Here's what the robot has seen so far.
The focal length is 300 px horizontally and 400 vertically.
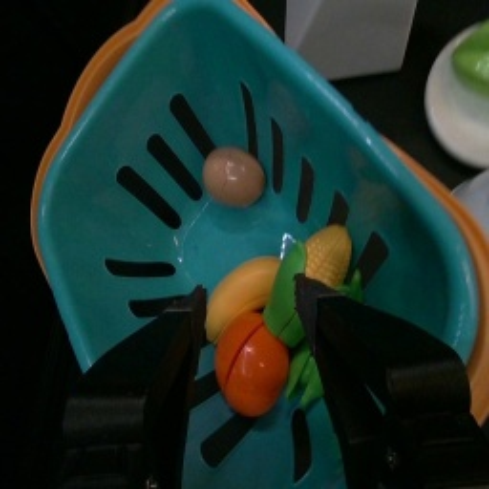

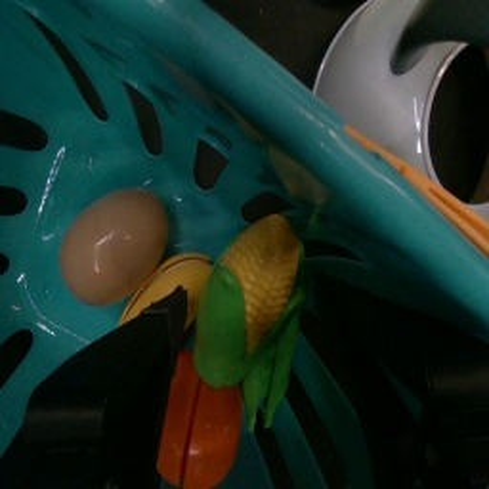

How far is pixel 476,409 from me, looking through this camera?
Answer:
7.1 centimeters.
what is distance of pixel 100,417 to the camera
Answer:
6.9 centimeters.
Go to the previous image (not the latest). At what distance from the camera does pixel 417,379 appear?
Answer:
7.2 centimeters.
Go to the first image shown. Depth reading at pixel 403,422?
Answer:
7.0 centimeters.
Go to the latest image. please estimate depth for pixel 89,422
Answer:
6.8 centimeters.
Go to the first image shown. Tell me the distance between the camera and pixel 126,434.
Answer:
6.9 centimeters.
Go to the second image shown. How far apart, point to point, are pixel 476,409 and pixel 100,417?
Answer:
8.9 centimeters.
